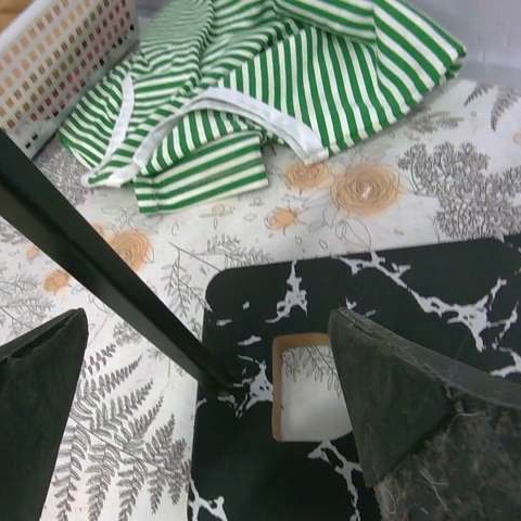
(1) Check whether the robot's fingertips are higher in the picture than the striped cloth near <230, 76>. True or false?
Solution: False.
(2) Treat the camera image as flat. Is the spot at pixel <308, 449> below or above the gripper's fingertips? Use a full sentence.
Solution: In the camera image, the spot at pixel <308, 449> is below the gripper's fingertips.
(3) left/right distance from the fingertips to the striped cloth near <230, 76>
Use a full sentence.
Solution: The side offset from the fingertips to the striped cloth near <230, 76> works out to 1.5 centimeters right.
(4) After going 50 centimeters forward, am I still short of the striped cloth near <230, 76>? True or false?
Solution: false
